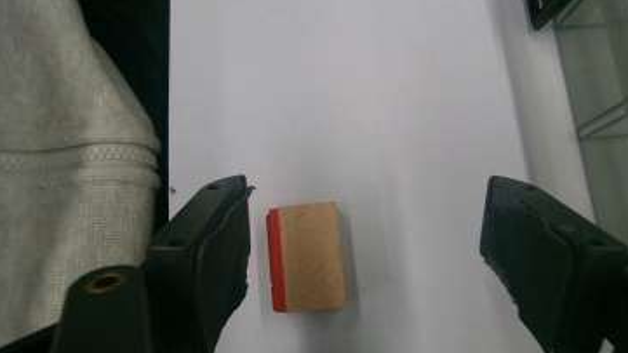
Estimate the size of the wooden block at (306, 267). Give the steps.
Actual size ≈ 3.4 cm
Endpoints: (301, 206), (310, 310)
Apparent size = √((310 - 301)² + (310 - 206)²) = 104 px
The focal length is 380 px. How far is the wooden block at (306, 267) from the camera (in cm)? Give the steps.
Depth = focal length × actual size / apparent size = 380 × 3.4 / 104 = 12.4 cm
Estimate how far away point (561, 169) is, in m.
0.147
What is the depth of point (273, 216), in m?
0.126
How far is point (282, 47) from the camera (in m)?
0.162
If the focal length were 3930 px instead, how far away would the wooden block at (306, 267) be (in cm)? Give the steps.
Depth = focal length × actual size / apparent size = 3930 × 3.4 / 104 = 128.5 cm
